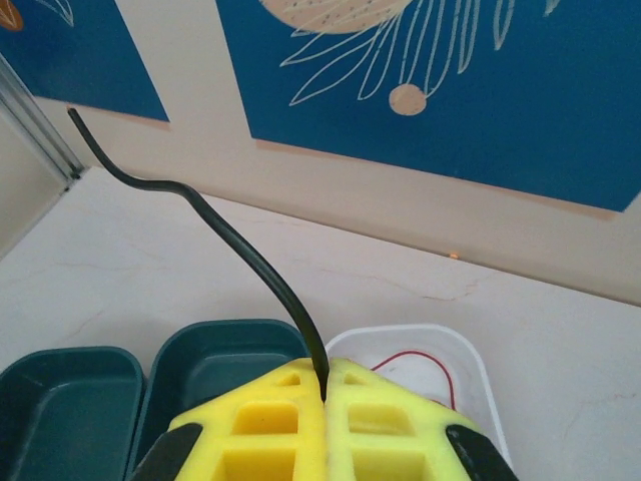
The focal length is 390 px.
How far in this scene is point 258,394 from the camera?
74 millimetres

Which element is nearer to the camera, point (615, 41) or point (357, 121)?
point (615, 41)

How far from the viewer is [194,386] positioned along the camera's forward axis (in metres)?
0.444

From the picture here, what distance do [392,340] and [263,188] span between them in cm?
28.3

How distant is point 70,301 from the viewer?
0.526 metres

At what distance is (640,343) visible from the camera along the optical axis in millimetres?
438

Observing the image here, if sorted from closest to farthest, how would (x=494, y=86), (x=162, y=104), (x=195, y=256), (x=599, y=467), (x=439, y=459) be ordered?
(x=439, y=459)
(x=494, y=86)
(x=599, y=467)
(x=162, y=104)
(x=195, y=256)

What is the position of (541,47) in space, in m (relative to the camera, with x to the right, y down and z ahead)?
(0.171, -0.148, 0.299)

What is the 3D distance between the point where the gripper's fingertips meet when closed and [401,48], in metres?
0.323

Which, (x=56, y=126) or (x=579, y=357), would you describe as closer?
(x=579, y=357)

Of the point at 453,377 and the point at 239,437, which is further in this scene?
the point at 453,377

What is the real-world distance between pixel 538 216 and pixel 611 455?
24.4cm

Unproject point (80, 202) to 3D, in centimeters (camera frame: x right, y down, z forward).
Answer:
(-38.4, -6.1, 63.1)

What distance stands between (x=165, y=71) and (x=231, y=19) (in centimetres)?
12.8

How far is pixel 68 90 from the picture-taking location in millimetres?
551

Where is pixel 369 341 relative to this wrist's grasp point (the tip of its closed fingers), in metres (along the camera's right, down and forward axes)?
(0.052, 0.074, 0.325)

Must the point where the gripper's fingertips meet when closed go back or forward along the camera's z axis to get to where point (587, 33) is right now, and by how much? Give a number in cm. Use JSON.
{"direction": "forward", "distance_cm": 18.7}

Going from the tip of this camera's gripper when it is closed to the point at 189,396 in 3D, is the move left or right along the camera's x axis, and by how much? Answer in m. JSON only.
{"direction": "left", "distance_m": 0.145}

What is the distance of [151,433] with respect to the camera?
1.236 ft

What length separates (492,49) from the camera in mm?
313

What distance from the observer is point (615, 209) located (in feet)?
1.273

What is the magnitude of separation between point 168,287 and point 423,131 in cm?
37.5

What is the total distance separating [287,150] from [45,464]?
43.4cm

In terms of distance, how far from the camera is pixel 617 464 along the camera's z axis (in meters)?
0.375

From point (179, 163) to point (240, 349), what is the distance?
0.304m

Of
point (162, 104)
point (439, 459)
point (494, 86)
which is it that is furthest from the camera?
point (162, 104)

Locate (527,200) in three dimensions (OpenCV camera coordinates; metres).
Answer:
(0.224, -0.042, 0.419)
